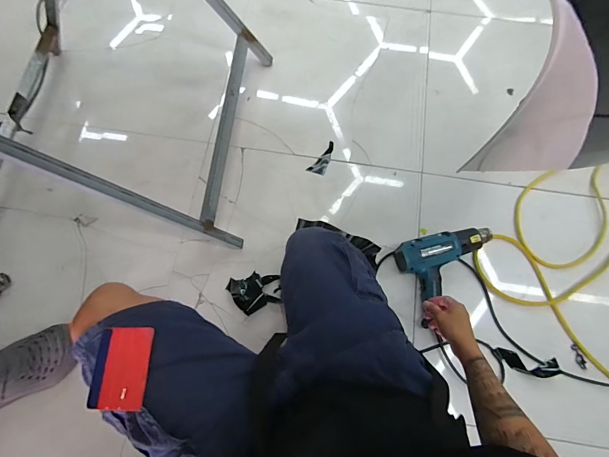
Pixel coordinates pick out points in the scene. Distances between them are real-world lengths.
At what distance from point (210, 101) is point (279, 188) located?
36.8 cm

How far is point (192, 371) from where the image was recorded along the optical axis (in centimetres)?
46.6

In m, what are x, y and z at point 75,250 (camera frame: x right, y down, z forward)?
(-0.579, 0.056, 0.857)

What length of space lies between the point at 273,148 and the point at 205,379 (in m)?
0.662

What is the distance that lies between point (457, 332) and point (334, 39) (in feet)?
3.027

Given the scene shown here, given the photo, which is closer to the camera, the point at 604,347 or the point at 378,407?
the point at 378,407

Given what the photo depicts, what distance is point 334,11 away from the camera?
109.5cm

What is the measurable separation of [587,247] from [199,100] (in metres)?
1.160

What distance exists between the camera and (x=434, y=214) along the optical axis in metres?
0.899

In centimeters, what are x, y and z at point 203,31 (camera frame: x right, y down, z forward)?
(-32.5, -63.2, 109.0)

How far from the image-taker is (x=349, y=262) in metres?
0.619

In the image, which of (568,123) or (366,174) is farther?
(366,174)

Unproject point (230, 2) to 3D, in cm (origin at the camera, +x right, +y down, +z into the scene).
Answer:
(-23.2, -70.9, 106.6)

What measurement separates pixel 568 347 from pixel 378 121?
29.20 inches

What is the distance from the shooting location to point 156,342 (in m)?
0.463

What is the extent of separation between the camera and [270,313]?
31.97 inches

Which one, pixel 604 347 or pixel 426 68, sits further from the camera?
pixel 426 68

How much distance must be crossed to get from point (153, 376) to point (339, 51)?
1.004 metres

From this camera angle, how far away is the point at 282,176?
935mm

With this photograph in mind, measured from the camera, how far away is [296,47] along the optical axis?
106.9 cm

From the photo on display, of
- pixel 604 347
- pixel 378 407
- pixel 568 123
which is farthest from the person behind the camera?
pixel 604 347

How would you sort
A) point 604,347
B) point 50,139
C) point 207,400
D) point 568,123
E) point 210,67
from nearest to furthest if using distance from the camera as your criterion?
1. point 568,123
2. point 207,400
3. point 604,347
4. point 50,139
5. point 210,67

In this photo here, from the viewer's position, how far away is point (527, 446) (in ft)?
1.371
